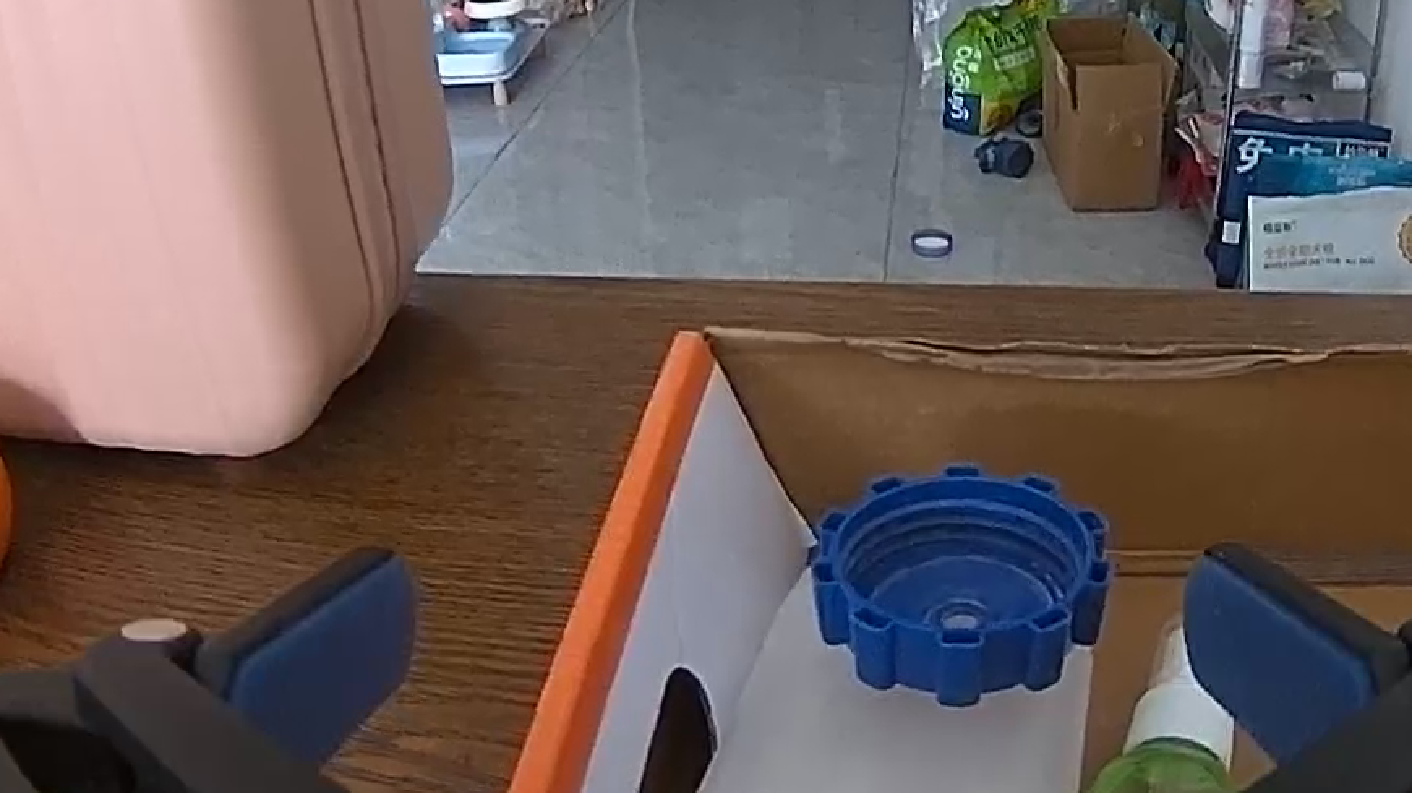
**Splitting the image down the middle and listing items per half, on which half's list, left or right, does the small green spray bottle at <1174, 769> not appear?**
Left

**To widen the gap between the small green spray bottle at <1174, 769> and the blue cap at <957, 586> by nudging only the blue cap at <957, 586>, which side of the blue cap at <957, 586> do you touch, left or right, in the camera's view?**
Right

